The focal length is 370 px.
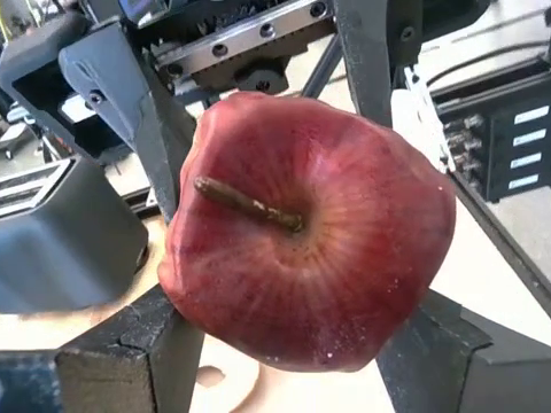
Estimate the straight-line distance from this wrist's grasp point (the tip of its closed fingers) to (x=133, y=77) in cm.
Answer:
8.1

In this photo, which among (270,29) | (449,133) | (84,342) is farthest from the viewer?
(449,133)

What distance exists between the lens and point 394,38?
0.443 ft

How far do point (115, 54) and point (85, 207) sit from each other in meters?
0.39

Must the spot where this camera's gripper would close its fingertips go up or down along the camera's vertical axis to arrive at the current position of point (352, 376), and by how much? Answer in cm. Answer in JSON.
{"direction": "down", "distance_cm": 13.6}

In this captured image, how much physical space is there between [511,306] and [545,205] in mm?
1391

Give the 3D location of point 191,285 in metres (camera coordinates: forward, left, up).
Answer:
(0.068, 0.016, -0.015)

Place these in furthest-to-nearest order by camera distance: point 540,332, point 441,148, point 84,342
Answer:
point 441,148, point 540,332, point 84,342

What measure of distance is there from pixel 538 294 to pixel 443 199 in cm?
36.2

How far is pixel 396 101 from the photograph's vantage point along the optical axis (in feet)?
1.75

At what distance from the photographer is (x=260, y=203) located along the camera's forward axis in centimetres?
6.8

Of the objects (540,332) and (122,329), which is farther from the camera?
(540,332)

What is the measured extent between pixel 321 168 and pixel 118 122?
0.09m

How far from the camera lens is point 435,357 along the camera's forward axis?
70mm

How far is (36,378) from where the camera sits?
0.03 meters

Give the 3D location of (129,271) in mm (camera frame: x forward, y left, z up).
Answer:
(513, 208, -92)

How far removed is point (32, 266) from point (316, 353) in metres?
0.50

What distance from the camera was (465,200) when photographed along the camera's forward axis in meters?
0.47

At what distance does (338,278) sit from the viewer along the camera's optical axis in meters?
0.07

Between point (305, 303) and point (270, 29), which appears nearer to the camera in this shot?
point (305, 303)

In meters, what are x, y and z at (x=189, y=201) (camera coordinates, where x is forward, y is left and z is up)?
(0.068, 0.016, 0.001)

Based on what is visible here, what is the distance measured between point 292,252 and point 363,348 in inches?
0.90

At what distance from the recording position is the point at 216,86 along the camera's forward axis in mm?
155

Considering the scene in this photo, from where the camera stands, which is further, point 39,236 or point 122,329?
point 39,236

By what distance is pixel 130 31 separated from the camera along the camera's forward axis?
0.429 feet

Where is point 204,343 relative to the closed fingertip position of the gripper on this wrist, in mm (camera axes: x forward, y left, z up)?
(282, 78, -127)

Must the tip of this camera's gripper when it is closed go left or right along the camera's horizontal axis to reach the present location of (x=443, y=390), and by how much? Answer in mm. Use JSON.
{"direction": "right", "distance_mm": 28}
